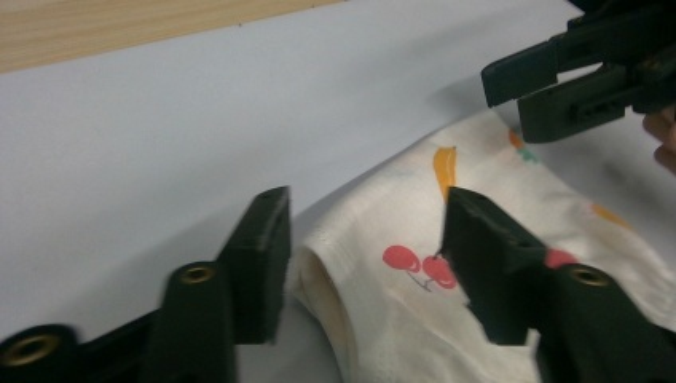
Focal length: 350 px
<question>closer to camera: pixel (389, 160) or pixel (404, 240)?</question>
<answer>pixel (404, 240)</answer>
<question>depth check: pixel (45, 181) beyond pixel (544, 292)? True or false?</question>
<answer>True</answer>
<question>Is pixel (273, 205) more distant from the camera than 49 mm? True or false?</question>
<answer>True</answer>
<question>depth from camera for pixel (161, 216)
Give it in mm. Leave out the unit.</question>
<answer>137</answer>
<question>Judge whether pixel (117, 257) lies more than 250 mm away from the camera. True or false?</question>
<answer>False</answer>
